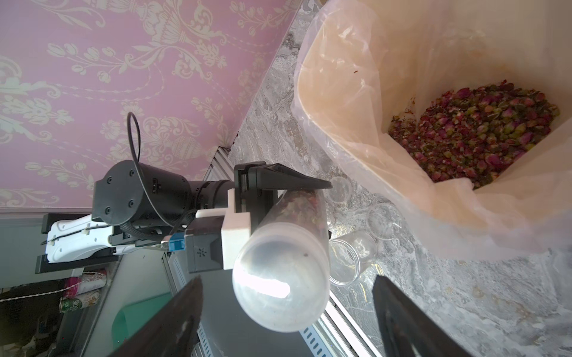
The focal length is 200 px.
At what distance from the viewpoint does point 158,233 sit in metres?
0.23

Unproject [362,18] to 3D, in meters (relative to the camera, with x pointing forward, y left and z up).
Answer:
(0.191, -0.073, 0.139)

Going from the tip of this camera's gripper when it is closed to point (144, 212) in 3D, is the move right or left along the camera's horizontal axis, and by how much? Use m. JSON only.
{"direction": "left", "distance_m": 0.130}

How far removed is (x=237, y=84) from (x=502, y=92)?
0.62m

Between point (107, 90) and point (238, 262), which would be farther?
point (107, 90)

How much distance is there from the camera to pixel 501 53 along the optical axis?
0.823 feet

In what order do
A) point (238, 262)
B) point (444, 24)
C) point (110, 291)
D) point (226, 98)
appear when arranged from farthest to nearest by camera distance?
point (110, 291), point (226, 98), point (444, 24), point (238, 262)

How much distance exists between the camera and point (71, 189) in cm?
53.8

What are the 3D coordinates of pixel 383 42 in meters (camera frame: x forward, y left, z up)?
(0.236, -0.114, 0.146)

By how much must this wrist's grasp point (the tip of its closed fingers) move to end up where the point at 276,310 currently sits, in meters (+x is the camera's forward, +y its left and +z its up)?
(0.014, 0.006, -0.018)

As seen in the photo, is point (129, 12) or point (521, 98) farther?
point (129, 12)

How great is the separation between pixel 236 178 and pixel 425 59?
0.31 meters

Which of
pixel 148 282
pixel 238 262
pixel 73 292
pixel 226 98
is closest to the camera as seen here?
pixel 238 262

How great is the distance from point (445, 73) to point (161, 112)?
2.124 feet

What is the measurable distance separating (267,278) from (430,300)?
1.175 ft

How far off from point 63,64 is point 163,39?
20.1 cm

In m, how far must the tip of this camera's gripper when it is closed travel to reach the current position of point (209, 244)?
0.07

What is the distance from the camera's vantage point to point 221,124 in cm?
69.8

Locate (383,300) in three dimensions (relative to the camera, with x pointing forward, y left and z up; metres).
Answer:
(0.084, -0.041, -0.049)

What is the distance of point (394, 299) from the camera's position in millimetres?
76

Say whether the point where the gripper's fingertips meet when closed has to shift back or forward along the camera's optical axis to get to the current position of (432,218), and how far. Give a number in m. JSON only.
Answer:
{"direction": "forward", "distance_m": 0.028}

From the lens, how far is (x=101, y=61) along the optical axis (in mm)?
442

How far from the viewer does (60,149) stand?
479 millimetres

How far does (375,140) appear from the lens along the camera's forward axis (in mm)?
173

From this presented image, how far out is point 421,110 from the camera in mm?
340

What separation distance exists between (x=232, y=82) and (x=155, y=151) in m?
0.31

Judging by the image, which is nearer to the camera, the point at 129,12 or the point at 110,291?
the point at 129,12
